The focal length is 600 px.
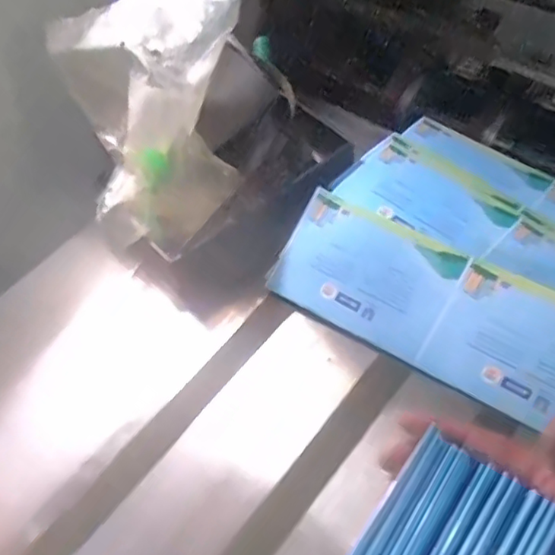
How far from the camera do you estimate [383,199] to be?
1.865ft

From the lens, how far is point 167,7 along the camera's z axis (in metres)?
0.57

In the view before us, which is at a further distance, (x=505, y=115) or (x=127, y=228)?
(x=505, y=115)

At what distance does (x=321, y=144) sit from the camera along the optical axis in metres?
0.62

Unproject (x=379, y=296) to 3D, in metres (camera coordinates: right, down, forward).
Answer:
(0.090, 0.016, 0.523)

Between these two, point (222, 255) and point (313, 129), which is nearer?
point (222, 255)

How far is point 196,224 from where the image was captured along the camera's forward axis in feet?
1.83

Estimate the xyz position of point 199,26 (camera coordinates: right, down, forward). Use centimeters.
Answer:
(-7.1, -22.8, 54.4)

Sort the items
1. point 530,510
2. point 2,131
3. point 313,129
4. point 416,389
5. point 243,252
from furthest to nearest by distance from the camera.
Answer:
point 2,131 > point 313,129 > point 243,252 > point 416,389 > point 530,510

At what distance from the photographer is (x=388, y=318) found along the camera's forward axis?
51.5 centimetres

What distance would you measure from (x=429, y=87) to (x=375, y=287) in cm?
26.8

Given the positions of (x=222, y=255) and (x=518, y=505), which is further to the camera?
(x=222, y=255)

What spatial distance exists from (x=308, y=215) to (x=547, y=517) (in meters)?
0.33

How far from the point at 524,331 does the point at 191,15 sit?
1.327ft

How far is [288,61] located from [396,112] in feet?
0.51

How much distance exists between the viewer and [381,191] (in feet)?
1.88

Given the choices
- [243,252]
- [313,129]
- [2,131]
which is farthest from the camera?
[2,131]

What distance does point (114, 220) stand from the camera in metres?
0.54

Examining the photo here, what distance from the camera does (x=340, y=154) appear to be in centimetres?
61.3

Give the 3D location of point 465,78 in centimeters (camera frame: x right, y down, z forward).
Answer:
(19.6, -20.7, 62.7)

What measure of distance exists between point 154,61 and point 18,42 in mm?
274

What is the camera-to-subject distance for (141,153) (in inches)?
21.03

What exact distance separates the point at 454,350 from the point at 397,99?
0.34 metres
